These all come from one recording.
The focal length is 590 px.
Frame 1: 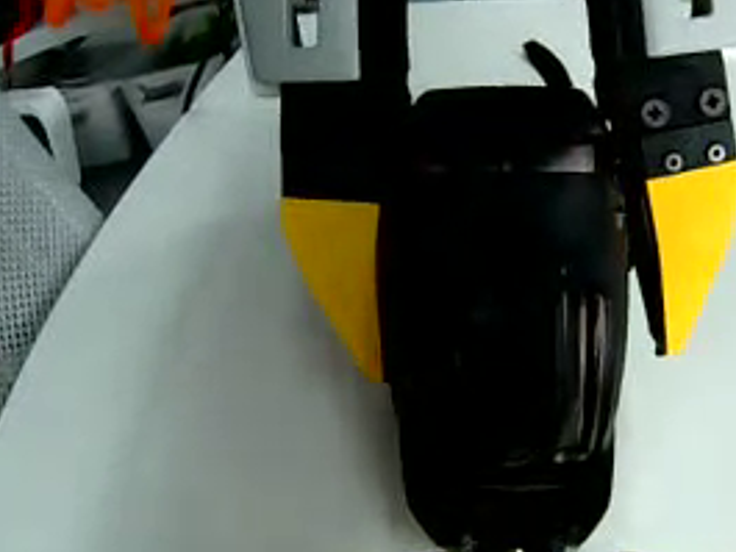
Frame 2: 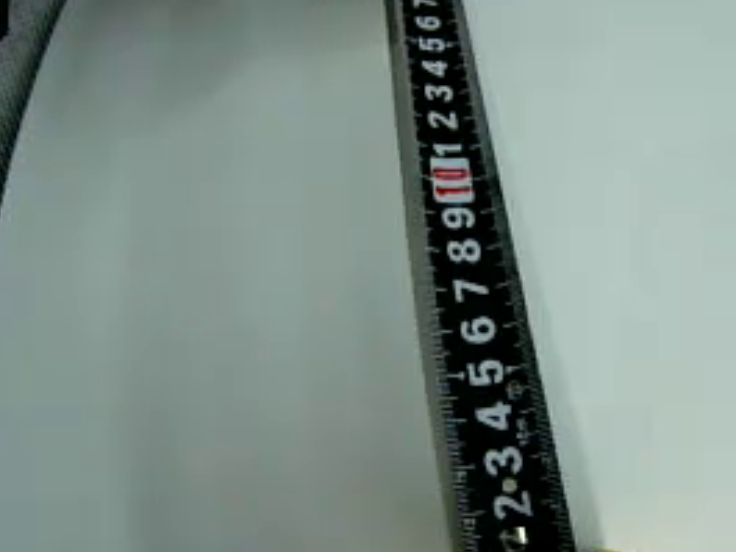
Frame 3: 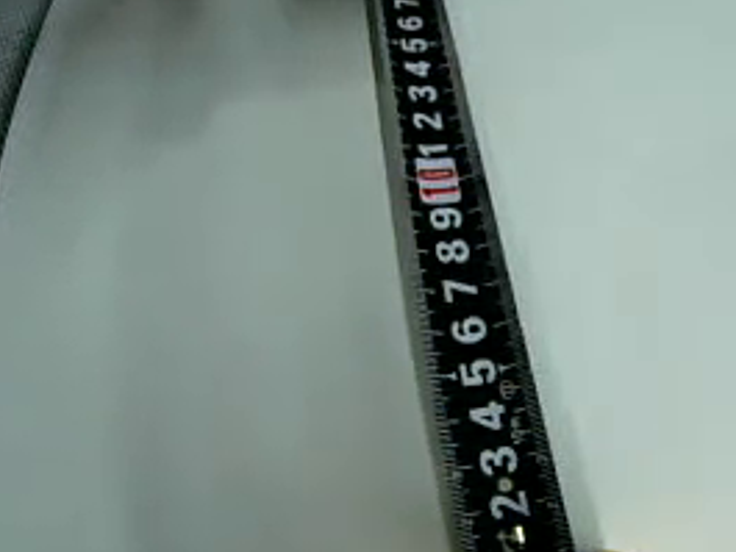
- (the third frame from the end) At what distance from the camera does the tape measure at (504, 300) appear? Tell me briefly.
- 9.6 cm, roughly.
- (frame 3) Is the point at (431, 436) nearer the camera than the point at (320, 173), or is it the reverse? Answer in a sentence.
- The point at (431, 436) is closer.
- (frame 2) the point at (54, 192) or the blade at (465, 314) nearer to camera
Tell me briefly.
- the blade at (465, 314)
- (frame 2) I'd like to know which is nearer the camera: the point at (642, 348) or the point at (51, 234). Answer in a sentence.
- That's the point at (642, 348).
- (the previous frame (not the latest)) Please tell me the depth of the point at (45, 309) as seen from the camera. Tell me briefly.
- Around 18.8 cm.
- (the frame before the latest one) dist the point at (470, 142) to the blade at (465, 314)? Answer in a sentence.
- I get 4.6 cm.
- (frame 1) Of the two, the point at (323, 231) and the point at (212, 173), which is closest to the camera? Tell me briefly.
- the point at (323, 231)
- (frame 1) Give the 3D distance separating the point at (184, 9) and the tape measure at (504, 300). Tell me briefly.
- Somewhere around 108.9 cm.
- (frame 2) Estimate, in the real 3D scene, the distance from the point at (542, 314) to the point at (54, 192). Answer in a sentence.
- It comes to 18.6 cm.
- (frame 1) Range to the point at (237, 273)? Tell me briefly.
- Roughly 22.8 cm.
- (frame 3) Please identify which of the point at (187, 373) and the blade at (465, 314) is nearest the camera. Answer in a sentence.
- The blade at (465, 314) is closest.
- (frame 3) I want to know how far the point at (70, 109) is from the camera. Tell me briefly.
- 22.4 cm, roughly.
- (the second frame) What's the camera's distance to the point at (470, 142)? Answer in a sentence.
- The depth is 14.2 cm.
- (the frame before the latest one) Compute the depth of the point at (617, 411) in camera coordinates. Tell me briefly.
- Roughly 12.8 cm from the viewpoint.
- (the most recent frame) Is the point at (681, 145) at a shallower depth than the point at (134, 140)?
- yes
